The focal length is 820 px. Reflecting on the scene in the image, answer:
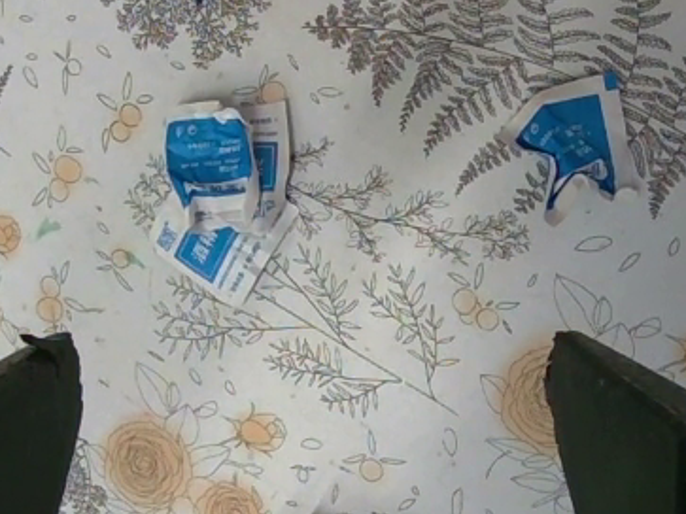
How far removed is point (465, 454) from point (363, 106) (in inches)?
5.36

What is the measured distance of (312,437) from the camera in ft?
1.07

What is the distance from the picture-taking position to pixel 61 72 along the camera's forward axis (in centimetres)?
33.0

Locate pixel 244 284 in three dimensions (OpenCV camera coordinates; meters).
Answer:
(-0.038, 0.010, 0.317)

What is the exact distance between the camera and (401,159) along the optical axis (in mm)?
301

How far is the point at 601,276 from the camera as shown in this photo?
29.0 cm

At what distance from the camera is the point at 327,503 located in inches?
12.94

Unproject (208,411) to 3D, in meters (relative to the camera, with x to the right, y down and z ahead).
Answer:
(-0.056, 0.063, 0.336)

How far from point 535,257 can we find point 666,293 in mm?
46

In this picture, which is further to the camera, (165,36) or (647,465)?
(165,36)

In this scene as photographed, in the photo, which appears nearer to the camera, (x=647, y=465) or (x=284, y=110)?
(x=647, y=465)

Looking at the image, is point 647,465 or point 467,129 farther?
point 467,129

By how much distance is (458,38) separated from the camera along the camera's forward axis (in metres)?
0.29

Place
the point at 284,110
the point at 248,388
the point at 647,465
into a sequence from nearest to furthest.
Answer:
the point at 647,465, the point at 284,110, the point at 248,388

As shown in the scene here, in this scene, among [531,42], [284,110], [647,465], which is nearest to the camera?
[647,465]

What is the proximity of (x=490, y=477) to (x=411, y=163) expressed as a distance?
0.12 m

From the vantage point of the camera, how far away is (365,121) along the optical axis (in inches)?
11.91

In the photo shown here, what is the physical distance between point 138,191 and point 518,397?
0.554 ft

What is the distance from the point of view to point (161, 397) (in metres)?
0.34

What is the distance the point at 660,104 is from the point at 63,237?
23.7cm

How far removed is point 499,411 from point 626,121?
0.11 metres

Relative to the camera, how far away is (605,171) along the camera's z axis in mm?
281

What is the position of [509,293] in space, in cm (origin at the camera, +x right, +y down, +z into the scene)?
(6.0, 1.3, 29.9)
